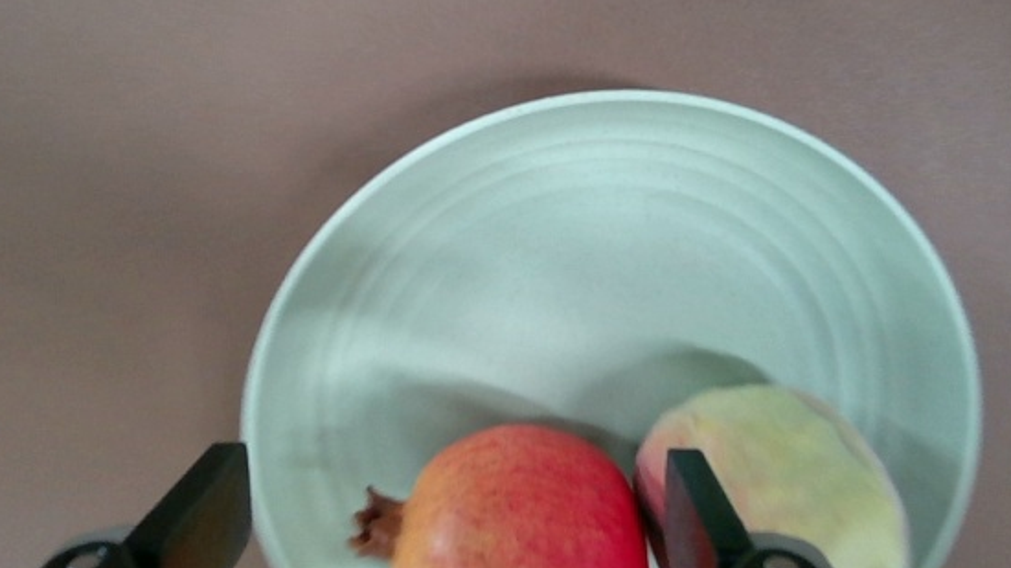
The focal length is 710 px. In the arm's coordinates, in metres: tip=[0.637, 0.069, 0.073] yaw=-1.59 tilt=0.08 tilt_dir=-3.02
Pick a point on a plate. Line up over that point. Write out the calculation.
Plate: pixel (585, 258)
Going straight down, the gripper lands at: (472, 347)
Offset right in the image ≈ 0.036 m
Offset up in the image ≈ 0.030 m
Image right, in the arm's axes = (cos(yaw), sin(yaw)) = (cos(-1.59), sin(-1.59)) = (-0.019, -1.000)
Image up, in the arm's axes = (-sin(yaw), cos(yaw)) = (1.000, -0.019)
Move = offset right × image right + offset up × image up = 0.036 × (-0.019, -1.000) + 0.030 × (1.000, -0.019) = (0.029, -0.037) m
Target = tip + move = (0.637, 0.069) + (0.029, -0.037) = (0.666, 0.032) m
Distance to move = √(0.029² + (-0.037)²) = 0.047 m
Already lined up (within 0.02 m)? 0.047 ≥ 0.02, so no
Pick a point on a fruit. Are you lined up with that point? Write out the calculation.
Fruit: pixel (515, 541)
Going straight down, the gripper lands at: (472, 347)
Offset right in the image ≈ 0.011 m
Offset up in the image ≈ -0.024 m
Image right, in the arm's axes = (cos(yaw), sin(yaw)) = (cos(-1.59), sin(-1.59)) = (-0.019, -1.000)
Image up, in the arm's axes = (-sin(yaw), cos(yaw)) = (1.000, -0.019)
Move = offset right × image right + offset up × image up = 0.011 × (-0.019, -1.000) + (-0.024) × (1.000, -0.019) = (-0.024, -0.011) m
Target = tip + move = (0.637, 0.069) + (-0.024, -0.011) = (0.613, 0.058) m
Distance to move = √((-0.024)² + (-0.011)²) = 0.026 m
Lined up (within 0.02 m)? 0.026 ≥ 0.02, so no
